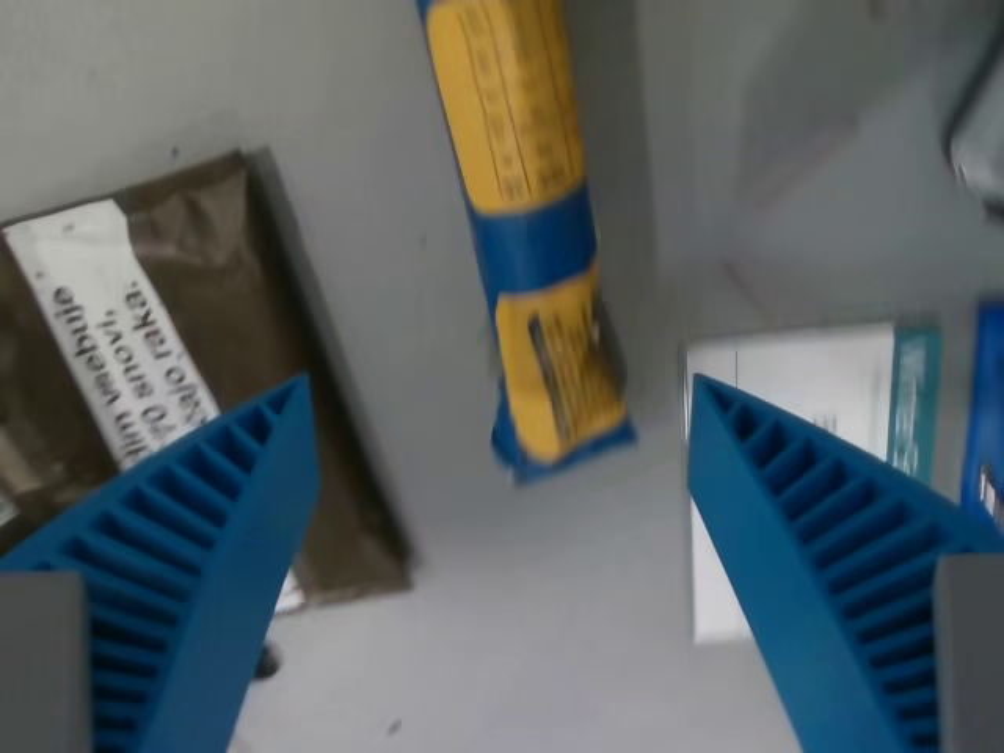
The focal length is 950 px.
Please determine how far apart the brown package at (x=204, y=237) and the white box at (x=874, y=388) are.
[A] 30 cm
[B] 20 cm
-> B
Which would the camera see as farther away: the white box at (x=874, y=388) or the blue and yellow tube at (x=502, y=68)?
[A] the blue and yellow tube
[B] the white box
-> B
